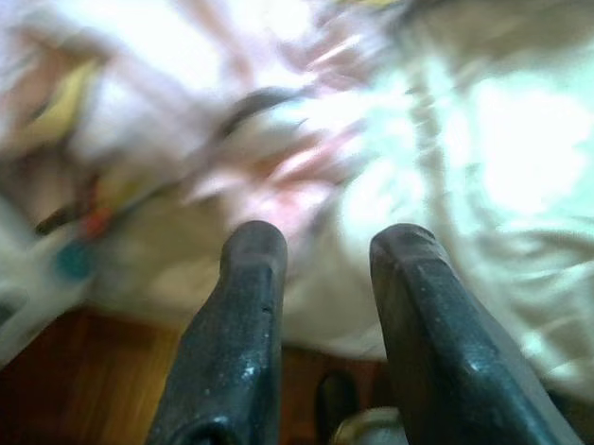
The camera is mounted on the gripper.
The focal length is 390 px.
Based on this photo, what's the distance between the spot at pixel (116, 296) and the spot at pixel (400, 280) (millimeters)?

271 mm

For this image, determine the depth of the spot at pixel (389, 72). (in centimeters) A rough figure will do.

29 cm

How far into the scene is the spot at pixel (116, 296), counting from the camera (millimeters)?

292 mm

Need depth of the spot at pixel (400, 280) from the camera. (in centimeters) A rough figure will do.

8 cm

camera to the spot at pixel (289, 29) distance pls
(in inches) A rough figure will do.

10 in

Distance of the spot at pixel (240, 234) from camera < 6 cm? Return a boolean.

False

